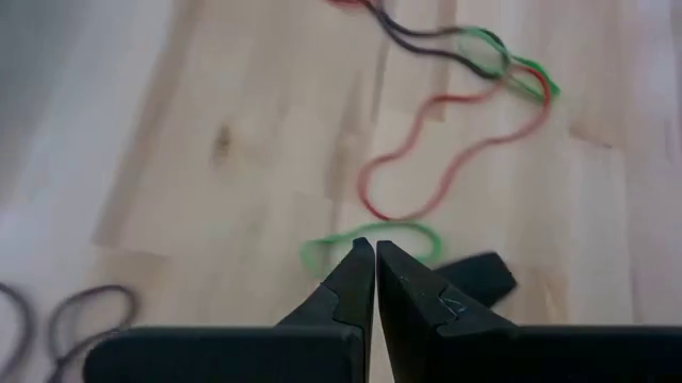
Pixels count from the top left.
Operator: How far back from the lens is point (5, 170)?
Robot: 17.1 cm
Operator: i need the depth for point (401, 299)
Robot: 7.5 cm
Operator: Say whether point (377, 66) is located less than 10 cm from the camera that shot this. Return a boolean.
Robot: False
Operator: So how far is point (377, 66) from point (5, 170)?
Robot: 20.9 cm
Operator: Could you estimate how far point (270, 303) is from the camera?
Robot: 17.6 cm
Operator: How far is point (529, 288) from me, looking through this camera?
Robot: 20.0 cm
